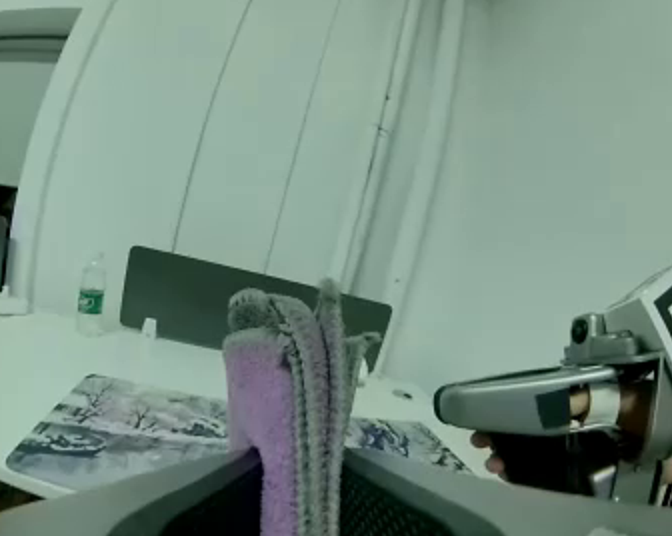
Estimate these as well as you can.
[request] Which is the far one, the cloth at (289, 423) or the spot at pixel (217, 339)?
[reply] The spot at pixel (217, 339) is more distant.
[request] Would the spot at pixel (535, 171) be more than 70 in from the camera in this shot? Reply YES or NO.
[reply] NO
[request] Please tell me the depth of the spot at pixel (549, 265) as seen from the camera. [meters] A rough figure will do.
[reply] I'd say 0.78 m.
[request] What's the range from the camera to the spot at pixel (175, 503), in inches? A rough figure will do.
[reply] It's about 2 in away.
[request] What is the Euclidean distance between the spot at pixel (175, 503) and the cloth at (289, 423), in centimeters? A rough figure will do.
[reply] It comes to 4 cm.
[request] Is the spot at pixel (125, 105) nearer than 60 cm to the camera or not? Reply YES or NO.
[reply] NO
